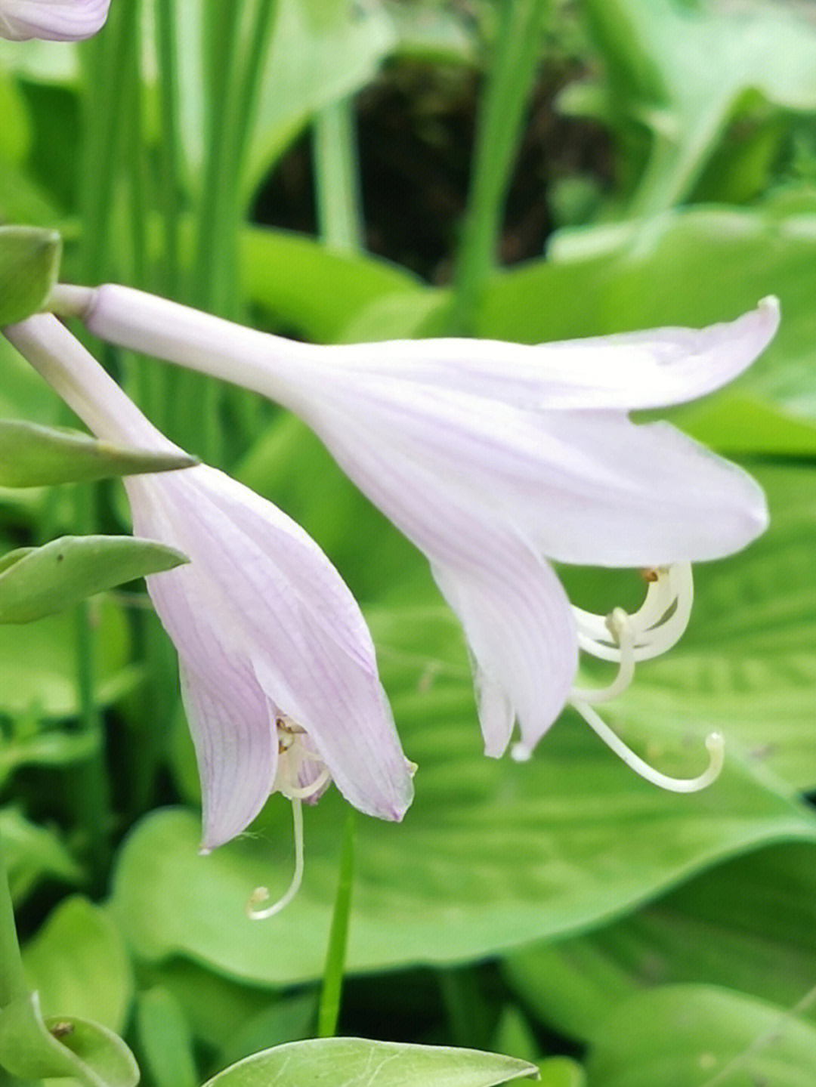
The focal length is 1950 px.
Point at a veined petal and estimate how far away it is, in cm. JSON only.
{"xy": [575, 363], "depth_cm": 12.3}
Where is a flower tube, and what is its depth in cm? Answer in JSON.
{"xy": [508, 475], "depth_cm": 12.1}
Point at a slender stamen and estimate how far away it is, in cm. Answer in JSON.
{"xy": [644, 767], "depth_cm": 13.4}
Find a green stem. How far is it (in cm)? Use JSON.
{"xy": [337, 938], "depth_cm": 15.3}
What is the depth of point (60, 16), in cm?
12.2
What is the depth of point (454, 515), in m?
0.122
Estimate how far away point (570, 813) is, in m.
0.216
